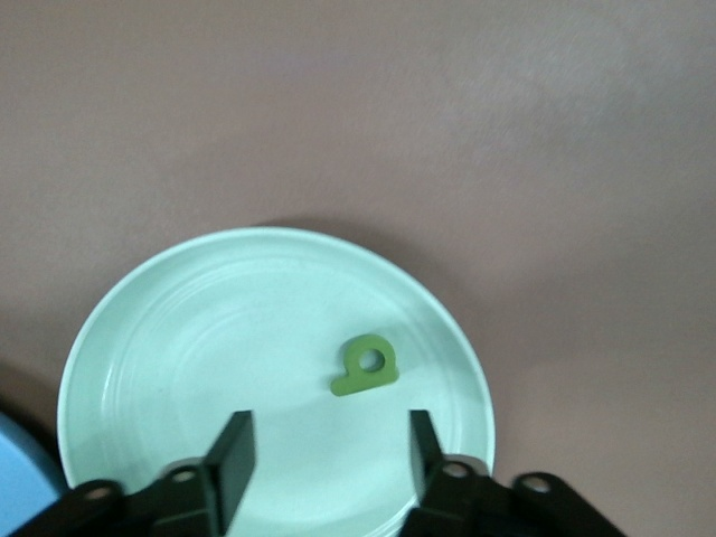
[request] camera to the surface at column 81, row 148 distance pls
Give it in cm. Don't use digits.
[reply] twenty-two centimetres
[request] How much distance separates the camera from the surface at column 573, row 279 in cm? Don't use digits.
[reply] twenty-three centimetres
[request] Checking: how far is the green plate at column 169, row 337 from the surface at column 561, row 276 in cm? Don't use digits.
[reply] twenty centimetres
